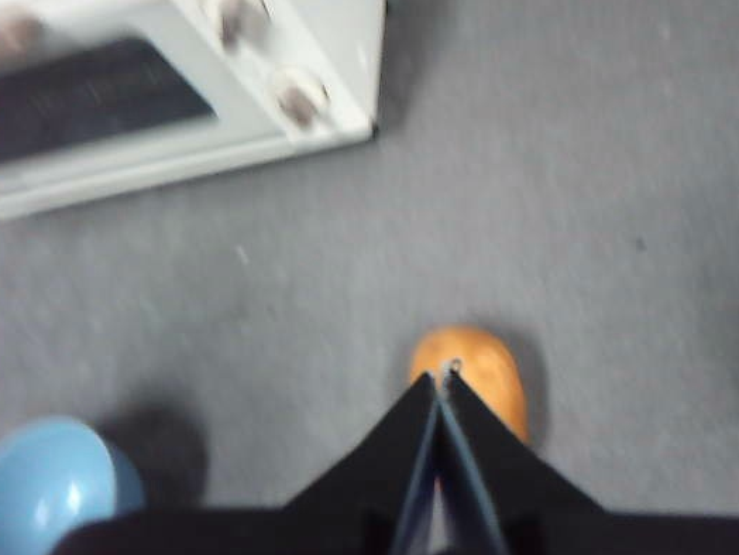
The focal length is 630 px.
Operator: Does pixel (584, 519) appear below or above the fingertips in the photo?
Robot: Below.
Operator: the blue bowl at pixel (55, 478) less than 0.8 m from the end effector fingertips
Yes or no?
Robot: Yes.
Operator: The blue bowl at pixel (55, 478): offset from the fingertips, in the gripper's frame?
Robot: 0.245 m to the left / 0.201 m down / 0.213 m forward.
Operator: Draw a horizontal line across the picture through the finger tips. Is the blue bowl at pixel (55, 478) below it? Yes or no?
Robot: Yes.
